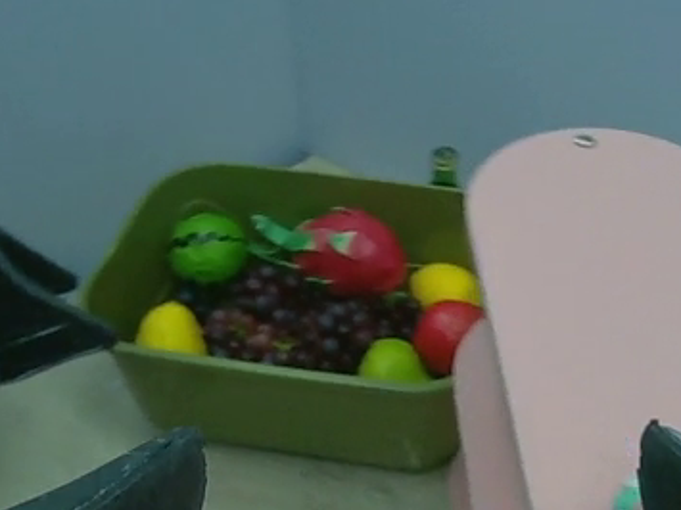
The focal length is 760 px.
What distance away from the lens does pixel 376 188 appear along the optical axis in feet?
2.695

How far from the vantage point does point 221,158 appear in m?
1.069

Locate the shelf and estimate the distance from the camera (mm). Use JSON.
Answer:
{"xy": [641, 294], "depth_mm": 397}

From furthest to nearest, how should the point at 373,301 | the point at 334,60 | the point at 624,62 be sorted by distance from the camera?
the point at 334,60
the point at 373,301
the point at 624,62

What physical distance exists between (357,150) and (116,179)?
0.323 m

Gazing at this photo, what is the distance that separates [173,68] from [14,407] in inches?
17.00

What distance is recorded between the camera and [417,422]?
0.639 metres

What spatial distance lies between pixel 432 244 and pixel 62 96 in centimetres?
43.0

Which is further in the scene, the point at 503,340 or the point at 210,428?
the point at 210,428

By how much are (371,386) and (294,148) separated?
62.9cm

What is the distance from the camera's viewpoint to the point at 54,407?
2.684 feet

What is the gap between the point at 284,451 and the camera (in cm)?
75.6

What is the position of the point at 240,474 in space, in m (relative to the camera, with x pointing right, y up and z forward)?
(-0.098, -0.217, 0.742)

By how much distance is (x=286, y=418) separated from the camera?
0.680 m

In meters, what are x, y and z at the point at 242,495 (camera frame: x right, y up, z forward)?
(-0.095, -0.233, 0.723)

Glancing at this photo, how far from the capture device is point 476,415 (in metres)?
0.544

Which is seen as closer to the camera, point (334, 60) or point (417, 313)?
point (417, 313)

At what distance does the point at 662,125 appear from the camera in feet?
2.326
